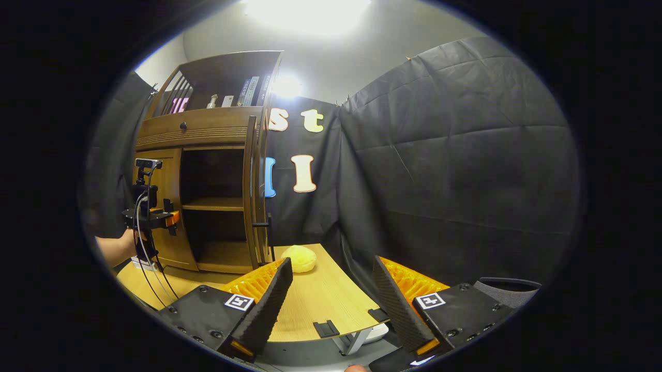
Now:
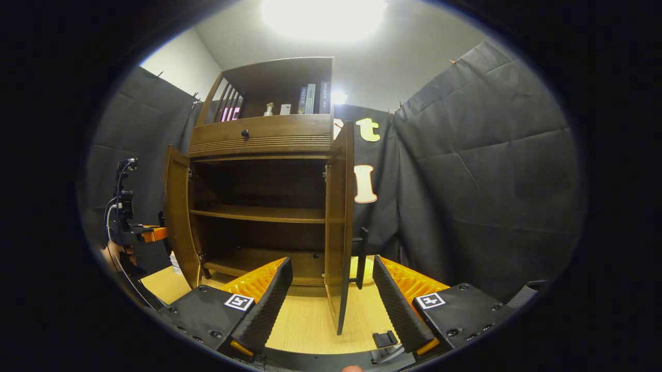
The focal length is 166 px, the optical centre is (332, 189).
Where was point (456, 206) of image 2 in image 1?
[391, 197]
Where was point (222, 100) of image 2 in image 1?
[174, 90]
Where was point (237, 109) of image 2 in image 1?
[185, 100]
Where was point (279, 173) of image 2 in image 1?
[217, 164]
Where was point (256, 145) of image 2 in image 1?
[194, 136]
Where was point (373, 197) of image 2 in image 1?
[312, 187]
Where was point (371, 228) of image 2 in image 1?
[311, 217]
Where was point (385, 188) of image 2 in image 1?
[325, 178]
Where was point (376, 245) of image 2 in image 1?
[318, 234]
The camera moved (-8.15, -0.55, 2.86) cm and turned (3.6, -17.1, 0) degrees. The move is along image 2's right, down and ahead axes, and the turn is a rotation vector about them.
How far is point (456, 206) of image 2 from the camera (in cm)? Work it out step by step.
Same point in image 1: (391, 197)
Lens distortion: too large to triangulate
Estimated depth ≈ 60.1 cm
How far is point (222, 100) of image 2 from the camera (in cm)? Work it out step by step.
Same point in image 1: (174, 90)
Lens distortion: too large to triangulate
Estimated depth ≈ 62.0 cm
